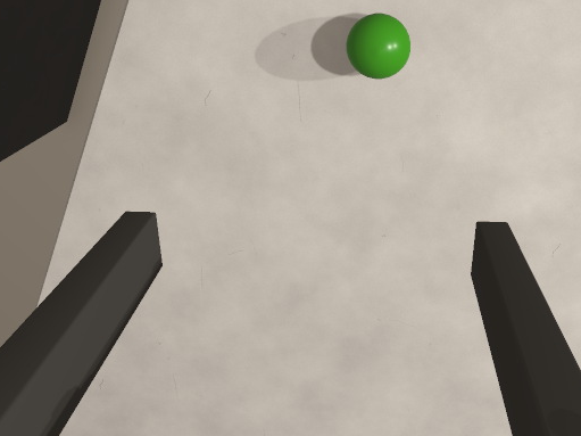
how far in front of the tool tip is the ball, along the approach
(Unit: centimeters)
~25.1 cm

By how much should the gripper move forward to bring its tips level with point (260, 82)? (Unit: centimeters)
~29.1 cm

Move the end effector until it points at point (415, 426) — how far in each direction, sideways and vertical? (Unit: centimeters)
4.7 cm right, 34.0 cm down

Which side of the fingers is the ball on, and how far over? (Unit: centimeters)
1.2 cm right

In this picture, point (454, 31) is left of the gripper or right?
Right

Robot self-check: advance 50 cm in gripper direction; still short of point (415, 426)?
No

